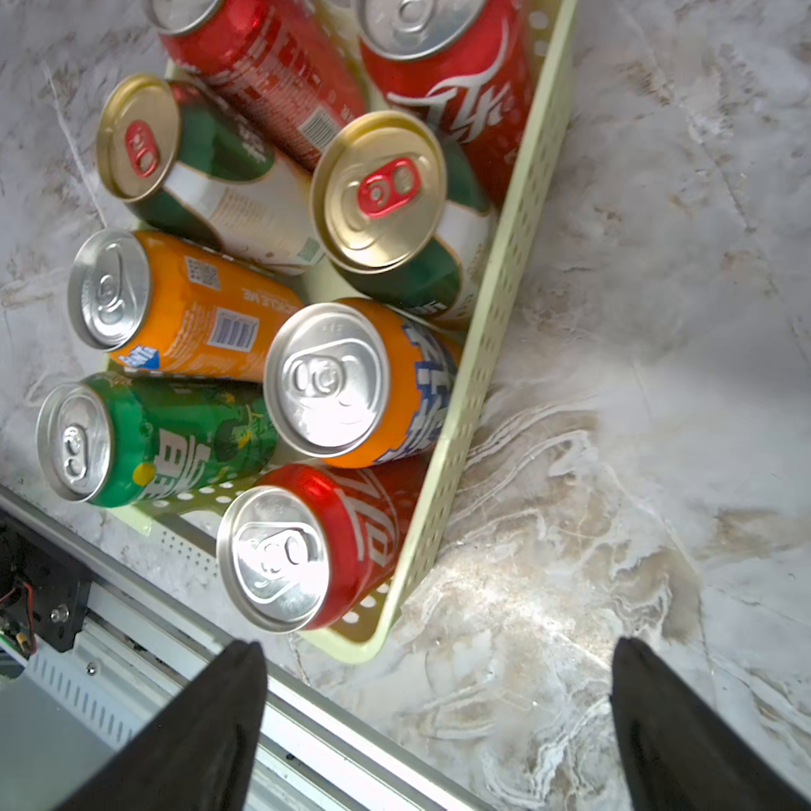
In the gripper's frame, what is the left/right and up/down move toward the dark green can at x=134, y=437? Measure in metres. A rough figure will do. left 0.15 metres, then down 0.02 metres
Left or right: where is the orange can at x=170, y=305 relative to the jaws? left
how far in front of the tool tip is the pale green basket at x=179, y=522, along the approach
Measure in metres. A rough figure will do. 0.14 metres
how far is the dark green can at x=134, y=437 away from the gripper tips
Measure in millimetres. 193 millimetres
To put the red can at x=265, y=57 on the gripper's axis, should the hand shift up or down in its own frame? up
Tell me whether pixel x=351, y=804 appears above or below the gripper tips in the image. below
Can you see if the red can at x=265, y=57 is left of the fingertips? yep
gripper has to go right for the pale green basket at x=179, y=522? nope
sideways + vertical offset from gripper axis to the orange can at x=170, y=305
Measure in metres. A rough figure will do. left 0.12 metres, then up 0.03 metres
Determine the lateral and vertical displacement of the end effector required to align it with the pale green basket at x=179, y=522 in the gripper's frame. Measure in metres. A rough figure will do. left 0.15 metres, then down 0.08 metres
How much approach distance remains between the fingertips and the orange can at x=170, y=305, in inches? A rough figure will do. 6 inches
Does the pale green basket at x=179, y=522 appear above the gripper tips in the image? yep
